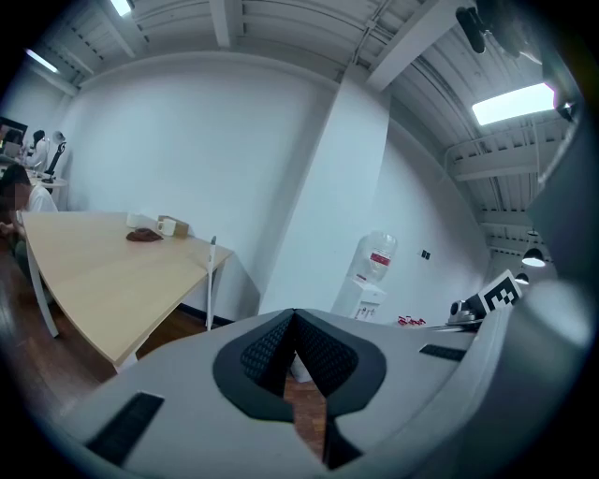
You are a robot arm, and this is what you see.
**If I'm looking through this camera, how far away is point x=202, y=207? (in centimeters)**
99.1

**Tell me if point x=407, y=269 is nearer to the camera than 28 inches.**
no

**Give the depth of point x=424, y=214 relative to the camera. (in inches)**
60.4

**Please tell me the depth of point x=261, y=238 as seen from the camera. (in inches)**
44.0

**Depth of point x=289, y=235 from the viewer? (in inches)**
35.7

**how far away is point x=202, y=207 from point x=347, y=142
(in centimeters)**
123.7

